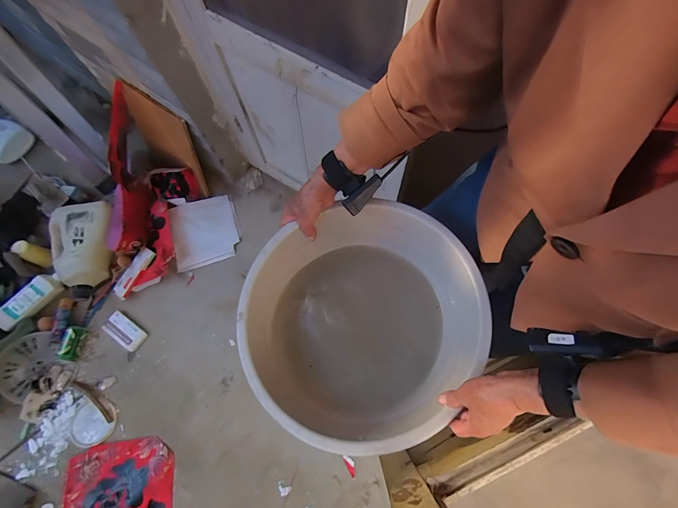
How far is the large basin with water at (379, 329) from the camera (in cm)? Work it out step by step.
Endpoints: (373, 199), (373, 456)
Actual span ≈ 41.4 cm
Apparent span = 456 - 199 = 257 px
Focal length ≈ 320 px
Distance from the camera = focal length * actual span / apparent span = 320 * 41.4 / 257 = 51.5 cm
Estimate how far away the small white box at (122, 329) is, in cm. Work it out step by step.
Endpoints: (108, 317), (140, 345)
Actual span ≈ 15.4 cm
Apparent span = sqrt((140 - 108)^2 + (345 - 317)^2) = 43 px
Distance from the camera = focal length * actual span / apparent span = 320 * 15.4 / 43 = 114.6 cm
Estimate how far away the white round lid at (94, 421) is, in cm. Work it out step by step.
Endpoints: (87, 398), (87, 448)
Actual span ≈ 16.4 cm
Apparent span = 448 - 398 = 50 px
Distance from the camera = focal length * actual span / apparent span = 320 * 16.4 / 50 = 105.0 cm
